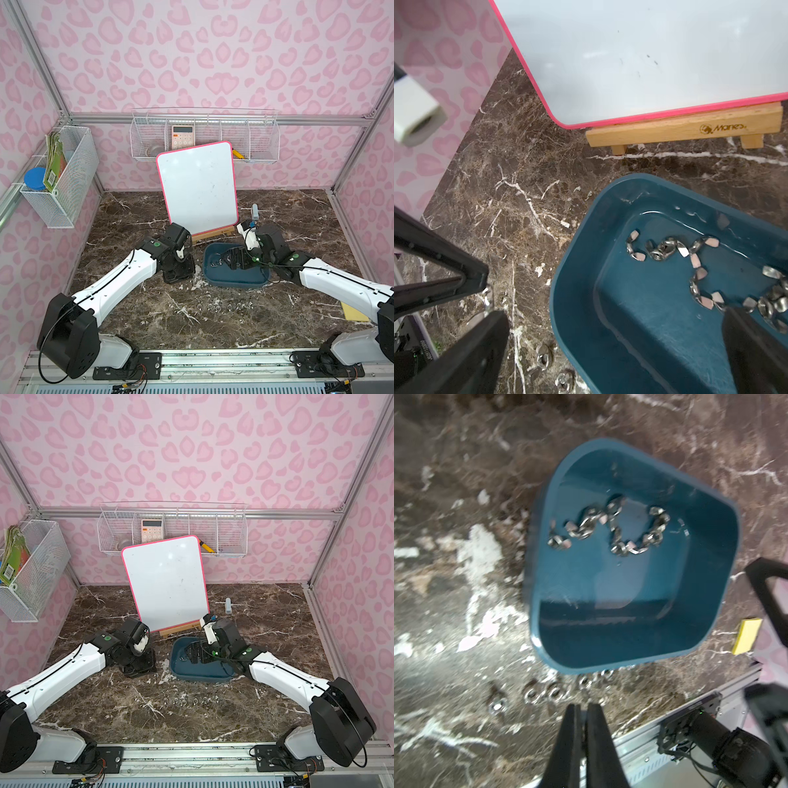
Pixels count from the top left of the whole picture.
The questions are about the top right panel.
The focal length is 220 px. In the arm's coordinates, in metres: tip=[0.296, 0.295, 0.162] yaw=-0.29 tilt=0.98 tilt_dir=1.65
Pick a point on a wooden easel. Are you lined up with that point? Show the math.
Wooden easel: pixel (684, 131)
Where the gripper would land, going straight down: (682, 313)
Offset right in the image: about 0.032 m
Offset up in the image: about 0.151 m
Image right, in the arm's axes = (cos(yaw), sin(yaw)) = (cos(-0.29), sin(-0.29)) = (0.958, -0.286)
Image up, in the arm's axes = (-sin(yaw), cos(yaw)) = (0.286, 0.958)
Move = offset right * image right + offset up * image up = 0.032 * (0.958, -0.286) + 0.151 * (0.286, 0.958) = (0.074, 0.136) m
Target = tip + move = (0.296, 0.295) + (0.074, 0.136) = (0.370, 0.431) m
Length of the move = sqrt(0.074^2 + 0.136^2) = 0.155 m
Lined up (within 0.02 m)? 0.155 >= 0.02, so no
